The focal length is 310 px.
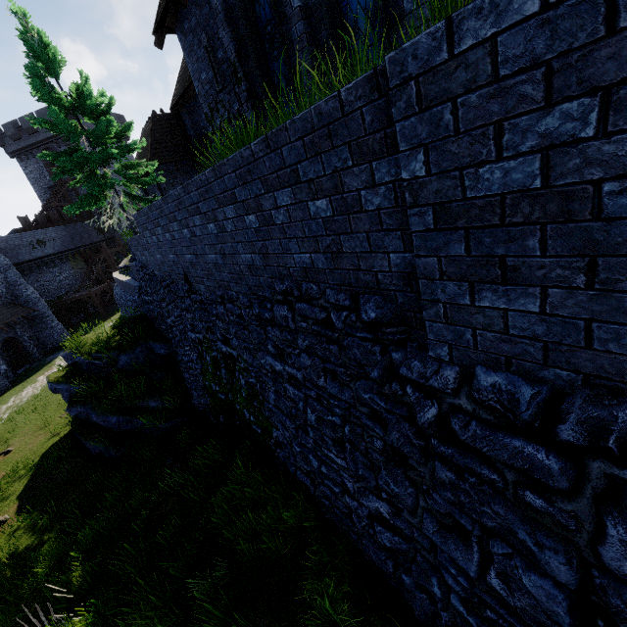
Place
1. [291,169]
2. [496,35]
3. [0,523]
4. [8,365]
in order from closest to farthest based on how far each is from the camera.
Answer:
[496,35], [291,169], [0,523], [8,365]

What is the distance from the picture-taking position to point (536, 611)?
252 centimetres

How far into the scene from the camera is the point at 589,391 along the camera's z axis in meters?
1.91

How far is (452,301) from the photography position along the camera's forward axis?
238 centimetres

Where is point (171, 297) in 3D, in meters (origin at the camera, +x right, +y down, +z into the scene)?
(-4.59, -0.52, 10.16)

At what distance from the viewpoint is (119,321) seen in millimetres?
14492

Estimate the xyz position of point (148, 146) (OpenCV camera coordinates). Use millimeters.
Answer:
(-10531, -10656, 20000)

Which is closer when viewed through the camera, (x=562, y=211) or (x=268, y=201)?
(x=562, y=211)

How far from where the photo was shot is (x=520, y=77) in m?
1.53

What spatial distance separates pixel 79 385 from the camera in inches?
486

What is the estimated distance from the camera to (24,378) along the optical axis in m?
23.4

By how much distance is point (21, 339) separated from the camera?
85.7ft

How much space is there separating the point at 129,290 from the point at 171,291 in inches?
482

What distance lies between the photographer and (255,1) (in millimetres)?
8375

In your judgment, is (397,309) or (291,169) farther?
(291,169)

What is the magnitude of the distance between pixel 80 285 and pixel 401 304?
135ft

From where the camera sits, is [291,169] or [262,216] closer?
[291,169]

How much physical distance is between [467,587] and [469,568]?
0.85 ft

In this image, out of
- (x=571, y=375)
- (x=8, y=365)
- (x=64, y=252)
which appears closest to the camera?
(x=571, y=375)

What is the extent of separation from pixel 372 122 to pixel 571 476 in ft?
9.06

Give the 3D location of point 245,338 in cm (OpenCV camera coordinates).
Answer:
(-135, 49, 620)

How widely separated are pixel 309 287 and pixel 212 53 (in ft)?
36.8

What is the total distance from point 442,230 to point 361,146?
3.14ft
